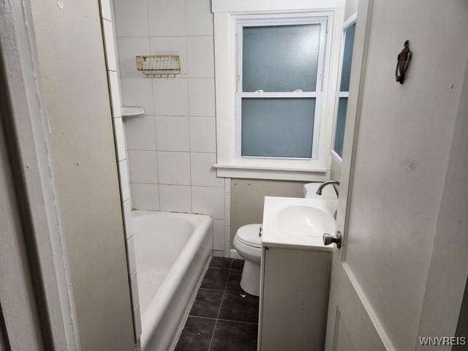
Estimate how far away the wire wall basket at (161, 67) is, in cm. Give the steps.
Edges: (136, 65), (180, 65)
True size ≈ 34.2 cm
Apparent size = 180 − 136 = 44 px
Focal length ≈ 280 px
Distance = focal length × true size ÷ apparent size = 280 × 34.2 ÷ 44 = 217.6 cm
